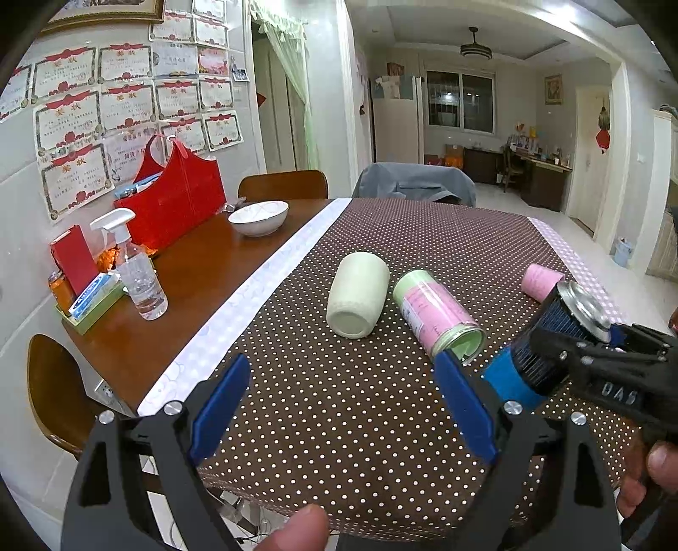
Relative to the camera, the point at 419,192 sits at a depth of 38.7 inches.
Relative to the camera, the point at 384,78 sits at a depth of 111.0 inches.
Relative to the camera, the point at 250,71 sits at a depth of 44.5 inches.
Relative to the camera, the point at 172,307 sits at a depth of 16.6 inches.
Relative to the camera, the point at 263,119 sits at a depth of 78.0 inches.
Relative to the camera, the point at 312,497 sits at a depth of 6.8 inches.
